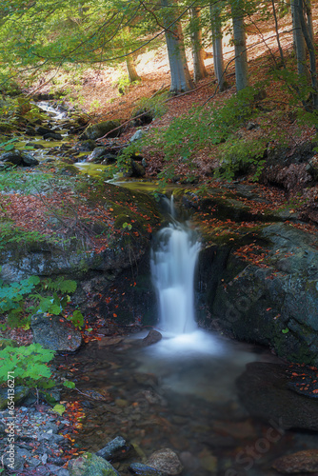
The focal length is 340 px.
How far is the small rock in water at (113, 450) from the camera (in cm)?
365.8
